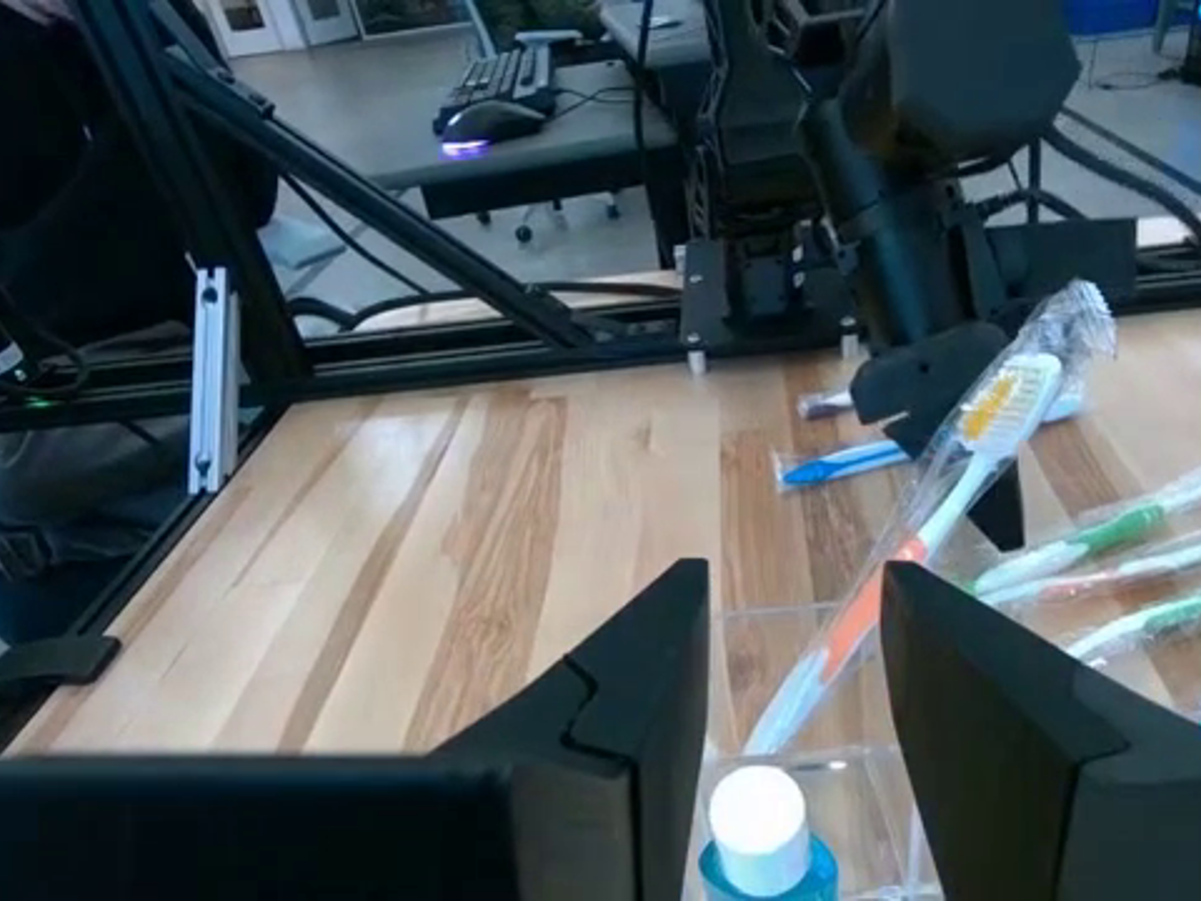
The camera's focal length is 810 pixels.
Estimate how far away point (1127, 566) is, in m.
0.36
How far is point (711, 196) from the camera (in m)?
0.53
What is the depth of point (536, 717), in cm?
6.5
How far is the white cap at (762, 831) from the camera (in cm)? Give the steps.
Actual size ≈ 2.1 cm
Opposite edges: (714, 838), (806, 825)
Size in pixels = √((806 - 714)² + (838 - 825)²) = 93 px
Distance = focal length · actual size / size in pixels = 810 · 2.1 / 93 = 18.3 cm
